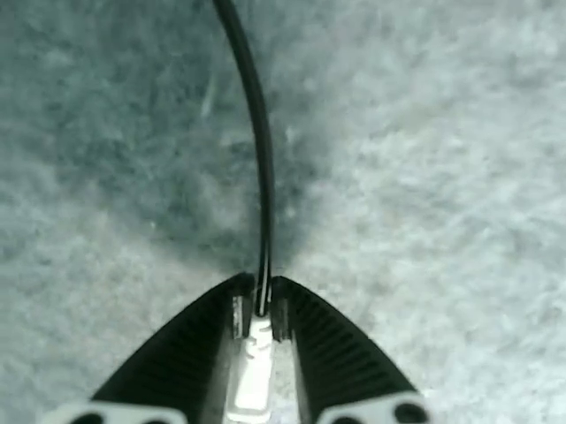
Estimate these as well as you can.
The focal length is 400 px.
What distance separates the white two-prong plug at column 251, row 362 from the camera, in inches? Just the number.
4.8
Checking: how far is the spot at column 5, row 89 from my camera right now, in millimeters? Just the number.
93
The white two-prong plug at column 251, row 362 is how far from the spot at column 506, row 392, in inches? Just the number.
3.9
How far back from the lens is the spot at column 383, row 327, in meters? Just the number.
0.132
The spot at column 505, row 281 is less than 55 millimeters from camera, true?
No.
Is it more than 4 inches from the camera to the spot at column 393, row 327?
Yes.
